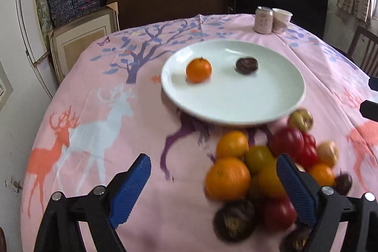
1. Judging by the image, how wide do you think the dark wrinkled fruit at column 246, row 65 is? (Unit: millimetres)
44 millimetres
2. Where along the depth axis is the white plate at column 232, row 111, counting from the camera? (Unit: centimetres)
25.5 centimetres
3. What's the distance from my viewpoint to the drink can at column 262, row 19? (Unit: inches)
19.2 inches
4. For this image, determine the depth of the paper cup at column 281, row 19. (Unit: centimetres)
48.2 centimetres
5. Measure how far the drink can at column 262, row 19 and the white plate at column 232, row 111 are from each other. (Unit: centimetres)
40.4 centimetres
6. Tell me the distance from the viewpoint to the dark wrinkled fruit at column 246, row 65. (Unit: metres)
0.313 metres
